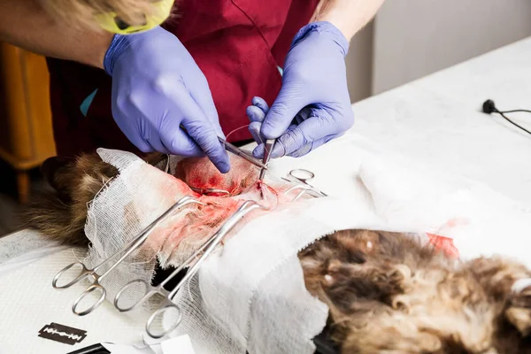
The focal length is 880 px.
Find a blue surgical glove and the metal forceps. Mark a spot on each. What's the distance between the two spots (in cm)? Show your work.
Blue surgical glove: pixel (164, 97), depth ≈ 86.7 cm
Metal forceps: pixel (124, 255), depth ≈ 77.0 cm
Offset across the image ≈ 14.8 cm
Depth offset = 86.7 - 77.0 = 9.7 cm
Distance = √(offset across the image² + depth offset²) = √(14.8² + 9.7²) = 17.7 cm
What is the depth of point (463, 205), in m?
0.879
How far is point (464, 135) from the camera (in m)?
1.088
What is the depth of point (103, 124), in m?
1.052
